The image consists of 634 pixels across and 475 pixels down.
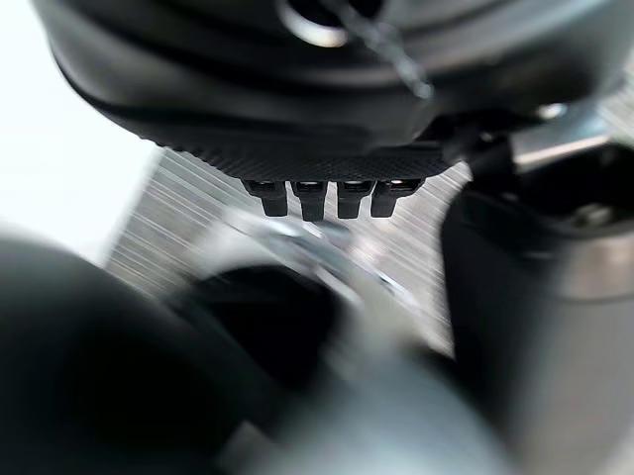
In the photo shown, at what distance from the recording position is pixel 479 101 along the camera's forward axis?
0.132ft

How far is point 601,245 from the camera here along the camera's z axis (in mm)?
40

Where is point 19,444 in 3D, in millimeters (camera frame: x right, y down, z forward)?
(-85, 53, 77)

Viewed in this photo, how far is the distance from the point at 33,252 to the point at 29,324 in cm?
5.3

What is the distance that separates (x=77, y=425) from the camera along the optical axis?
0.286ft

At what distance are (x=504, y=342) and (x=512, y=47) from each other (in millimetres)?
46

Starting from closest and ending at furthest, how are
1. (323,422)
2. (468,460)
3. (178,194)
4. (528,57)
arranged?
1. (528,57)
2. (468,460)
3. (323,422)
4. (178,194)

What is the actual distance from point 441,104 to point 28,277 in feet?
0.541

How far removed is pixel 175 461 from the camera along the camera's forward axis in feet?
0.285

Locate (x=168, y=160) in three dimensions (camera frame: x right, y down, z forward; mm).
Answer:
(-325, -189, 601)

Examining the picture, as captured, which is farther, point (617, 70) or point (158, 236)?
point (158, 236)

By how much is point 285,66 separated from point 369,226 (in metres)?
0.607

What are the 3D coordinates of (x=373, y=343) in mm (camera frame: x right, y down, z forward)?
(16, 32, 105)

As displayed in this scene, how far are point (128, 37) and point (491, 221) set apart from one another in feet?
0.185

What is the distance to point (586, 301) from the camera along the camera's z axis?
0.044 meters

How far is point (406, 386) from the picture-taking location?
0.065 metres

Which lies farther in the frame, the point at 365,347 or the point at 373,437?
the point at 365,347

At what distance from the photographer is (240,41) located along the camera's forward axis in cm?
3.6

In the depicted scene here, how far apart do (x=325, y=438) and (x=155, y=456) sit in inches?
2.03

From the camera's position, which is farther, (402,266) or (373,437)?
(402,266)

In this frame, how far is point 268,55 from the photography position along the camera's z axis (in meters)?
0.036

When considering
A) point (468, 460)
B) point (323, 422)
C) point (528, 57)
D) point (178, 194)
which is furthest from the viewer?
point (178, 194)

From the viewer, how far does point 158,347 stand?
117mm
